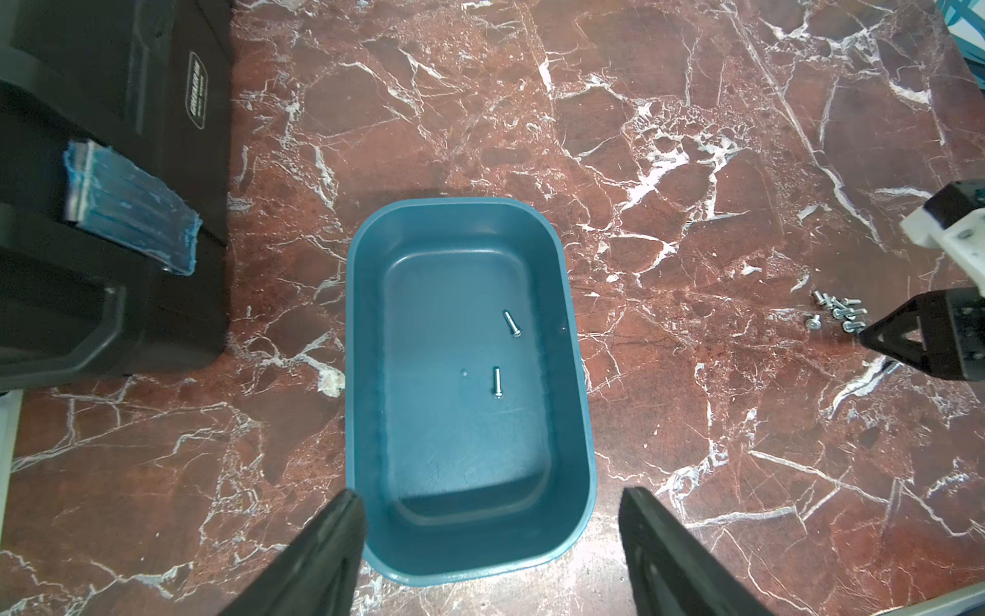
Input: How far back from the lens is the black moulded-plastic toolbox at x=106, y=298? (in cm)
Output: 17.9cm
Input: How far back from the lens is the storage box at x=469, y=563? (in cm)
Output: 21.9cm
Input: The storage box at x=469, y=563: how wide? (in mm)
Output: 165mm
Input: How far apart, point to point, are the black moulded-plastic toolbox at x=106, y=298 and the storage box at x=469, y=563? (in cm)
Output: 24.7cm
